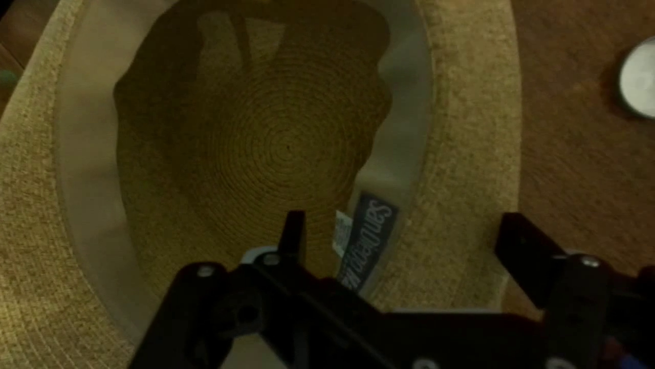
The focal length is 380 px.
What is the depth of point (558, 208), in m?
0.22
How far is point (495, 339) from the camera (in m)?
0.09
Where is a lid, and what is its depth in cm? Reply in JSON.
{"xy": [639, 79], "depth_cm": 20.3}
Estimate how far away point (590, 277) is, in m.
0.10
